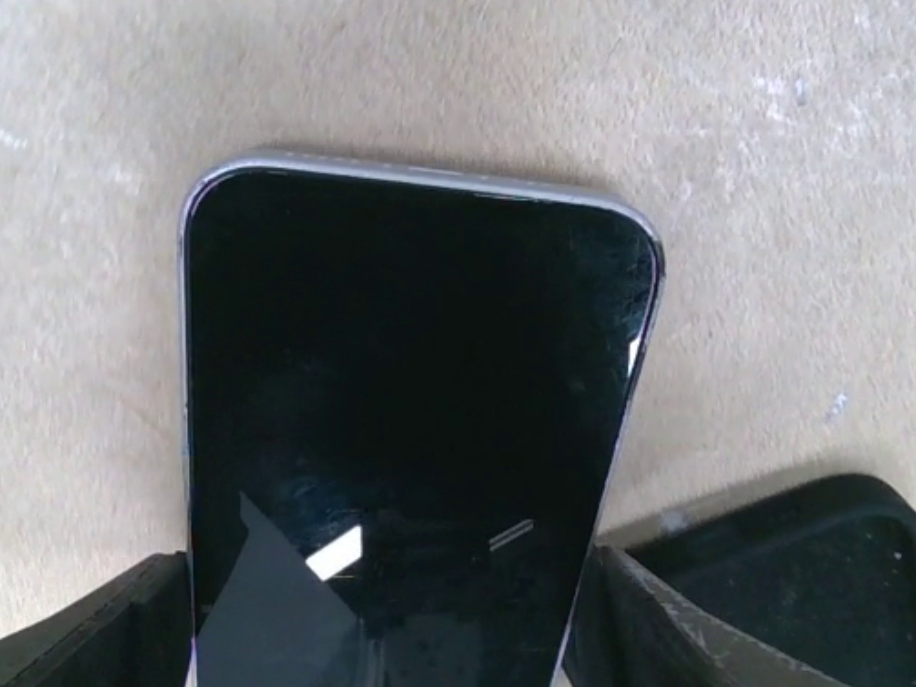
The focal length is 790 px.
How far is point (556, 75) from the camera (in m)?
0.110
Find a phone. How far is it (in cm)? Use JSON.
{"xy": [423, 303], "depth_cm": 11.9}
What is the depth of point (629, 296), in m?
0.121
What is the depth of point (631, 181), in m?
0.119
